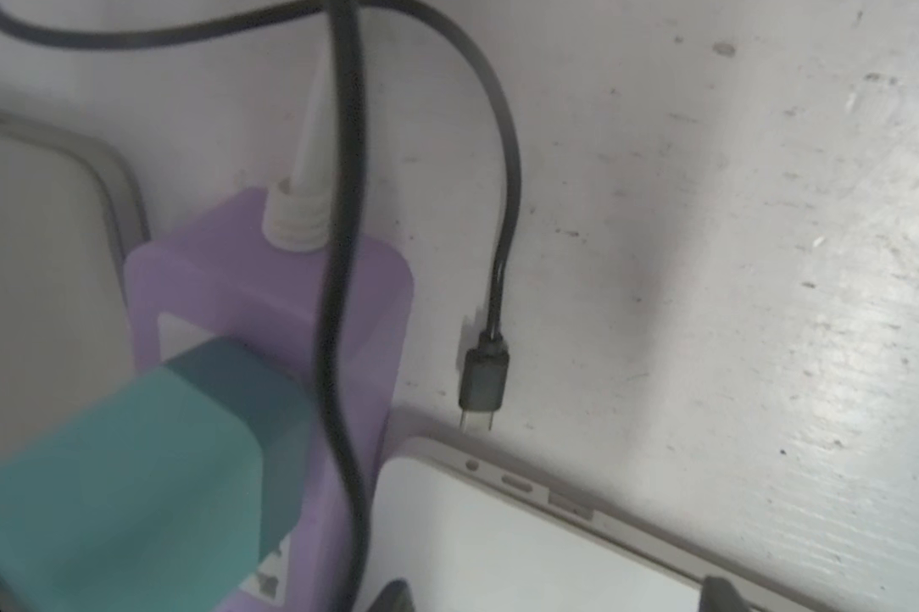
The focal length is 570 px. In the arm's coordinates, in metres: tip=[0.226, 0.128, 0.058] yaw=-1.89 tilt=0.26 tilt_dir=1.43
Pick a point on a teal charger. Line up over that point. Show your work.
Teal charger: pixel (127, 520)
Spot straight below the gripper: (558, 398)
Offset right in the image ≈ -0.055 m
Offset up in the image ≈ 0.019 m (measured in the arm's xy plane; from this camera angle, the point appears below the landing spot)
Image right, in the arm's axes = (cos(yaw), sin(yaw)) = (cos(-1.89), sin(-1.89)) = (-0.314, -0.949)
Image up, in the arm's axes = (-sin(yaw), cos(yaw)) = (0.949, -0.314)
Move = offset right × image right + offset up × image up = -0.055 × (-0.314, -0.949) + 0.019 × (0.949, -0.314) = (0.035, 0.046) m
Goal = tip + move = (0.226, 0.128) + (0.035, 0.046) = (0.261, 0.174) m
Length of the move = √(0.035² + 0.046²) = 0.058 m
Lined up already (within 0.02 m)? 0.058 ≥ 0.02, so no
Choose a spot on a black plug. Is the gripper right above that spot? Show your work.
Black plug: pixel (483, 382)
Spot straight below the gripper: (558, 398)
Offset right in the image ≈ -0.016 m
Offset up in the image ≈ 0.006 m
Image right, in the arm's axes = (cos(yaw), sin(yaw)) = (cos(-1.89), sin(-1.89)) = (-0.314, -0.949)
Image up, in the arm's axes = (-sin(yaw), cos(yaw)) = (0.949, -0.314)
Move = offset right × image right + offset up × image up = -0.016 × (-0.314, -0.949) + 0.006 × (0.949, -0.314) = (0.011, 0.013) m
Goal = tip + move = (0.226, 0.128) + (0.011, 0.013) = (0.237, 0.141) m
Length of the move = √(0.011² + 0.013²) = 0.017 m
Lined up (within 0.02 m)? 0.017 < 0.02, so yes
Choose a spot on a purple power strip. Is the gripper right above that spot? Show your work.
Purple power strip: pixel (212, 283)
Spot straight below the gripper: (558, 398)
Offset right in the image ≈ -0.063 m
Offset up in the image ≈ 0.036 m
Image right, in the arm's axes = (cos(yaw), sin(yaw)) = (cos(-1.89), sin(-1.89)) = (-0.314, -0.949)
Image up, in the arm's axes = (-sin(yaw), cos(yaw)) = (0.949, -0.314)
Move = offset right × image right + offset up × image up = -0.063 × (-0.314, -0.949) + 0.036 × (0.949, -0.314) = (0.054, 0.048) m
Goal = tip + move = (0.226, 0.128) + (0.054, 0.048) = (0.280, 0.176) m
Length of the move = √(0.054² + 0.048²) = 0.072 m
Lined up (within 0.02 m)? 0.072 ≥ 0.02, so no
